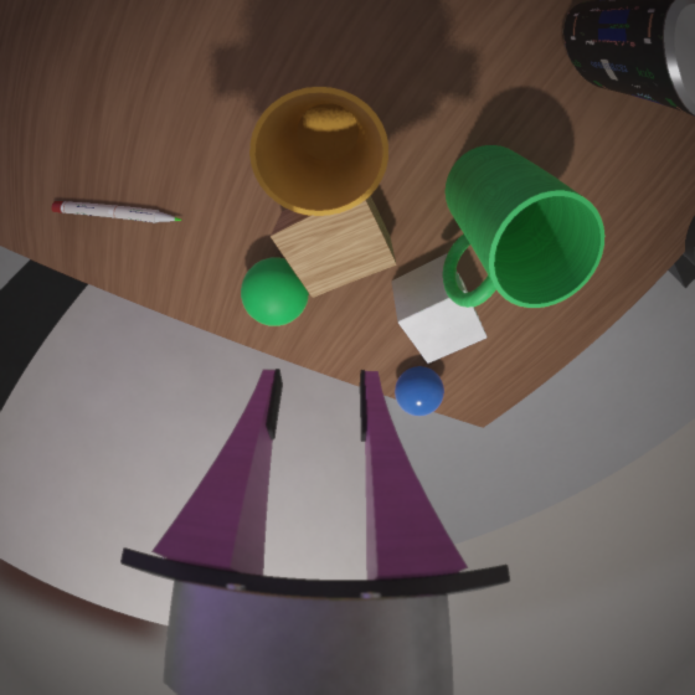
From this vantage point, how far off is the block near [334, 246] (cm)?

22.3 centimetres

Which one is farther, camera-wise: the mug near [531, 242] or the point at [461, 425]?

the point at [461, 425]

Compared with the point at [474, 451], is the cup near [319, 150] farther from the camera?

no

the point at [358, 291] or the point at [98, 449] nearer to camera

the point at [358, 291]

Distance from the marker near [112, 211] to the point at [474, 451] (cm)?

254.8 centimetres

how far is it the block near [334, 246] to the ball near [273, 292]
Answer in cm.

5.7 centimetres

